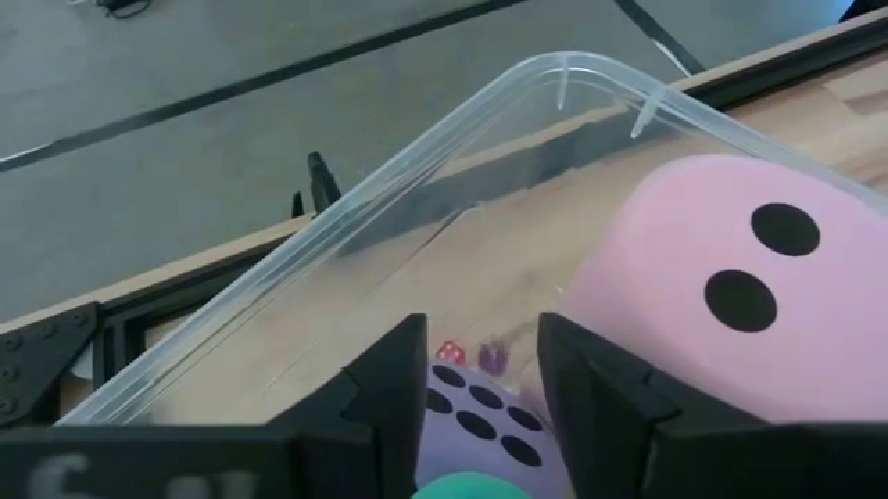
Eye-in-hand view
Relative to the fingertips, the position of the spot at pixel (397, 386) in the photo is lower.
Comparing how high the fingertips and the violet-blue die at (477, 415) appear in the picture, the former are higher.
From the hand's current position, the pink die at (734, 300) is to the right.
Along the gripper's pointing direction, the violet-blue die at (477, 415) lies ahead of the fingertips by 53 mm.
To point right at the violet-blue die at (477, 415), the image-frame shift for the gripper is down.
